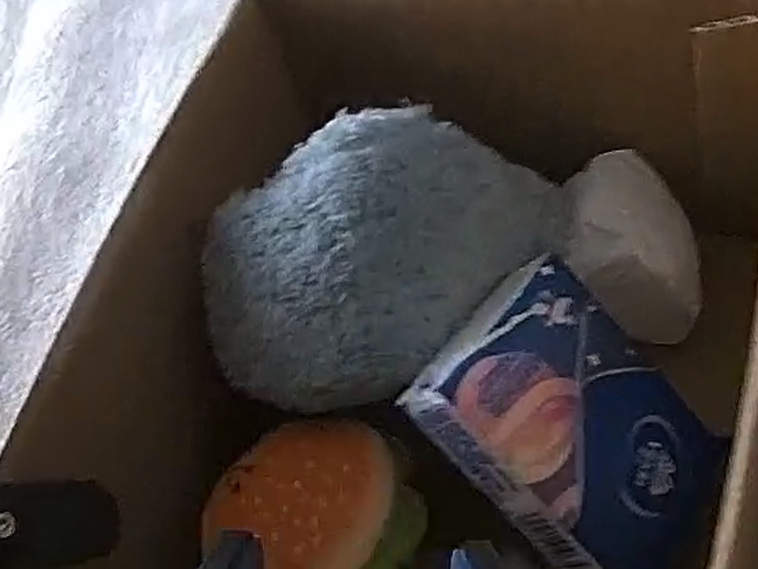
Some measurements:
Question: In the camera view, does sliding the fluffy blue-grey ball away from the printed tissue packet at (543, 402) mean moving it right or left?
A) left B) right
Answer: A

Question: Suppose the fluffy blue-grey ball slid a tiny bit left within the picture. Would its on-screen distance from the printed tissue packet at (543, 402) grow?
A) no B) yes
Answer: B

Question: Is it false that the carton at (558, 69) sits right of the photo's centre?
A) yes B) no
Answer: B

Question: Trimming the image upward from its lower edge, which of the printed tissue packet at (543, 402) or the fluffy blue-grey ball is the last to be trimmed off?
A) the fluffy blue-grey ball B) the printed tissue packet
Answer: A

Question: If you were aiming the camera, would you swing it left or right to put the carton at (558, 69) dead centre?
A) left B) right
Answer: B

